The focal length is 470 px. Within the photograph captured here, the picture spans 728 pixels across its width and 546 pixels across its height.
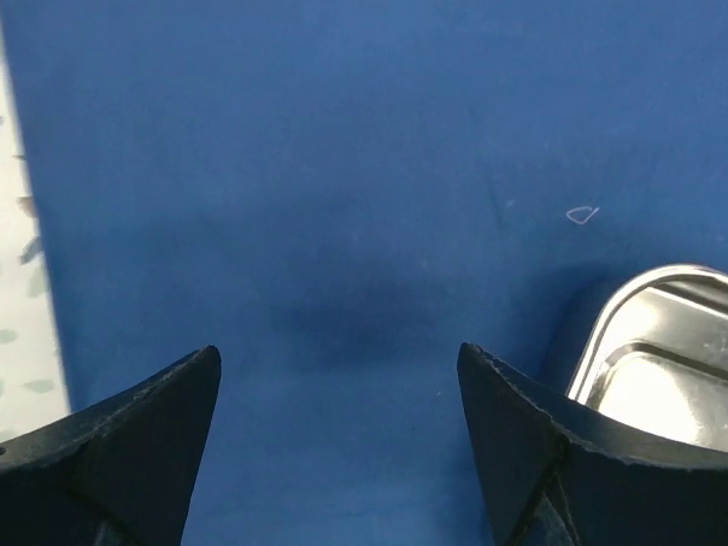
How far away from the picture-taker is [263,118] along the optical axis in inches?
7.87

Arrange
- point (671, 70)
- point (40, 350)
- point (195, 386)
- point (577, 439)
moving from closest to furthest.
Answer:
point (577, 439), point (195, 386), point (671, 70), point (40, 350)

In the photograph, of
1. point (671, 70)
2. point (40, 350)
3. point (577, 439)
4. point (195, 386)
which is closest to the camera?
point (577, 439)

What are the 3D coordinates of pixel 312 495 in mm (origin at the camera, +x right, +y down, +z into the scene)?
(-23, 102, 214)

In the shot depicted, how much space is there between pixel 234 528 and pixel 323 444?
0.06 m

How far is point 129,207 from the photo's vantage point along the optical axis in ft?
0.67

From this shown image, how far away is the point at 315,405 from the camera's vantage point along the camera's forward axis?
210 mm

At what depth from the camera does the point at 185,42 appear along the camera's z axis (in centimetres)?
19.8

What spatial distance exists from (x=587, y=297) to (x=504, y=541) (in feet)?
0.41

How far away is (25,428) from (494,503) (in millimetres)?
224

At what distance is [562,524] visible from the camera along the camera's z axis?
0.07 m

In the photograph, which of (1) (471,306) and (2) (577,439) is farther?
(1) (471,306)

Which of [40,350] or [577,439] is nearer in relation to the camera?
[577,439]

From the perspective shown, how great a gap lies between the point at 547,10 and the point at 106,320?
9.16 inches

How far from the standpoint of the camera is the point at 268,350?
0.21m

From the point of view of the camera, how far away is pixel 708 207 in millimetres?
197

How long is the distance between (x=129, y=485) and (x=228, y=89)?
163 millimetres

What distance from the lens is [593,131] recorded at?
19.6cm

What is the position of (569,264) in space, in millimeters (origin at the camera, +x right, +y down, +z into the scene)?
(88, -4, 201)

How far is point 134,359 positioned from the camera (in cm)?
21.2

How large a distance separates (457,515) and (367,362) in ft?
0.27

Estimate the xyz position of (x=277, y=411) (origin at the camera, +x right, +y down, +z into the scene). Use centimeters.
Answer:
(-3.9, 6.2, 21.1)

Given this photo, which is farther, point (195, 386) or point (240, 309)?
point (240, 309)
